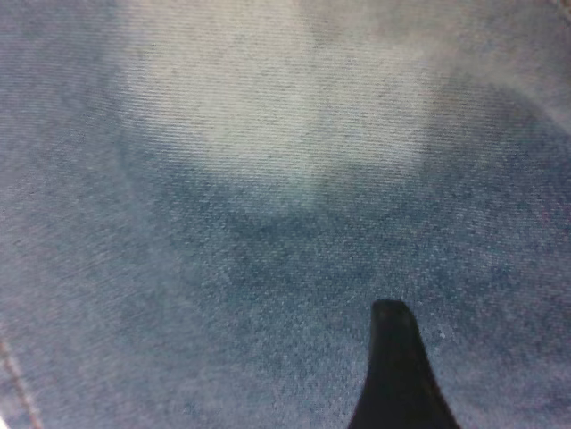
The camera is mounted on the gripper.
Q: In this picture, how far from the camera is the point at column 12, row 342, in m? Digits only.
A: 0.220
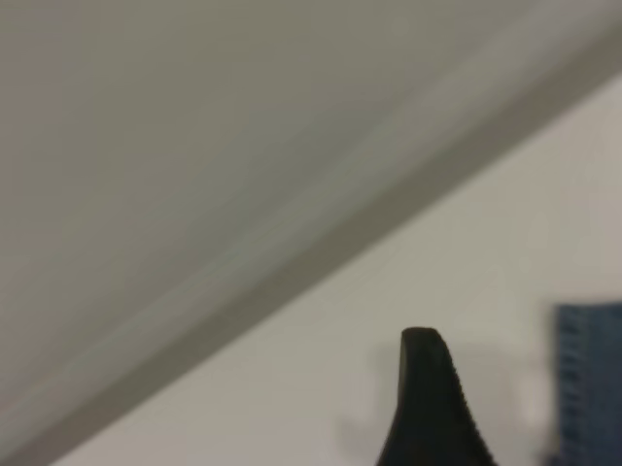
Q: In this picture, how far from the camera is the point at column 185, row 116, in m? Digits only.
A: 0.352
